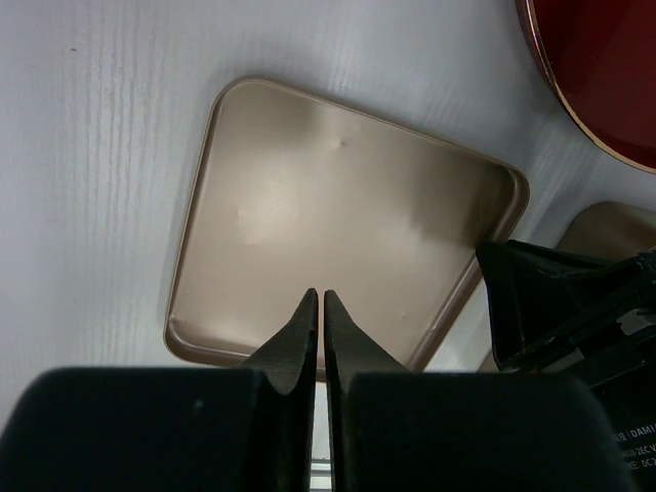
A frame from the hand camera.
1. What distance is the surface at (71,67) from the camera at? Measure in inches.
That's 7.2 inches.
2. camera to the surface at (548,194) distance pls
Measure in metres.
Estimated at 0.252 metres.
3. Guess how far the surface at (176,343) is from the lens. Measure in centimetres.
About 27.1 centimetres.
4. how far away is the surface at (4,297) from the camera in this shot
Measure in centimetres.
It's roughly 23.8 centimetres from the lens.
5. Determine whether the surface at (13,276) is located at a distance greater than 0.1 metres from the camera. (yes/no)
Yes.
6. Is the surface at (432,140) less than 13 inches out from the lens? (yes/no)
Yes.
